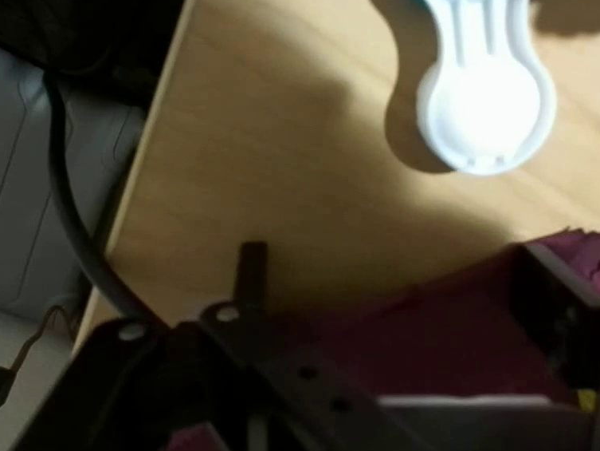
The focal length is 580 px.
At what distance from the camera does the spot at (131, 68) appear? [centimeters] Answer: I'd say 68.7 cm.
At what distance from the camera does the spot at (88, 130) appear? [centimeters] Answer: I'd say 72.0 cm.
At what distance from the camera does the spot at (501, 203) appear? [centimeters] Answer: I'd say 15.7 cm.
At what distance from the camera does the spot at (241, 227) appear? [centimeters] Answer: I'd say 15.8 cm.
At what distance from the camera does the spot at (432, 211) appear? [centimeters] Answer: I'd say 15.7 cm.
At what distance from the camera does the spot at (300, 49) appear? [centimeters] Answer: I'd say 14.0 cm.
